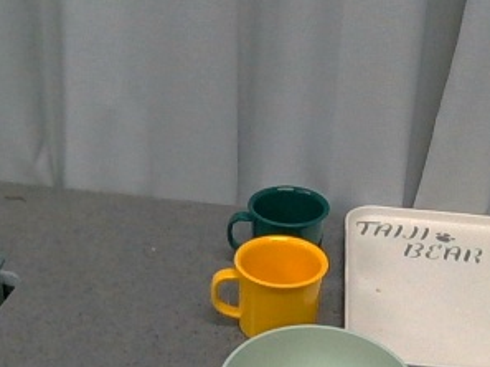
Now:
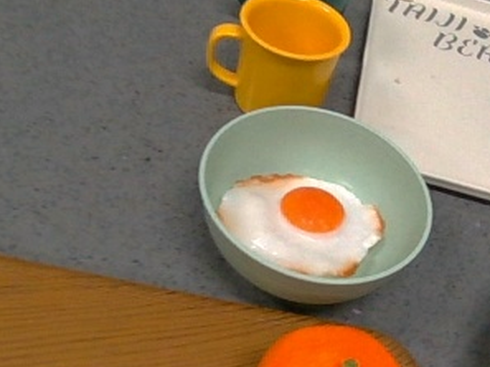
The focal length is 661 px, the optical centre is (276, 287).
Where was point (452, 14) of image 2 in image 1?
[416, 227]
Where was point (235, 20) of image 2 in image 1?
[231, 265]
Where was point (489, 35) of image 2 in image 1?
[450, 238]
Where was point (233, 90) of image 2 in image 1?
[237, 321]
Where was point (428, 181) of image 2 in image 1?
out of view
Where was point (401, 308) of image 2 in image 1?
out of view
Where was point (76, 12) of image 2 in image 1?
[99, 279]
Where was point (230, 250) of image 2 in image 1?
out of view
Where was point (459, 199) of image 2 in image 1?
out of view
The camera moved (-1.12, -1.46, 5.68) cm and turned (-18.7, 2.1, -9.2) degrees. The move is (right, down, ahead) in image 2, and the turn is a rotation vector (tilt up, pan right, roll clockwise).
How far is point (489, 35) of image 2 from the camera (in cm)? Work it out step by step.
Same point in image 1: (450, 238)
Lens distortion: small
With the camera's turn undone = (450, 238) rotated by (18.7, -2.1, 9.2) degrees = (460, 40)
Shift in x = 460 − 489 = -29 px
Pixels from centre = 460 − 276 = 184 px
Depth = (focal length × move right − pixels from centre × move ahead) / shift = (661 × (-1.12) − 184 × 5.68) / (-29) = (-740.32 − 1045.12) / (-29) = -1785.44 / (-29) = 61.6 cm
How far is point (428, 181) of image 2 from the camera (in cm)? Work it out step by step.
Same point in image 1: out of view, so can't triangulate
Depth ≈ 46.8 cm
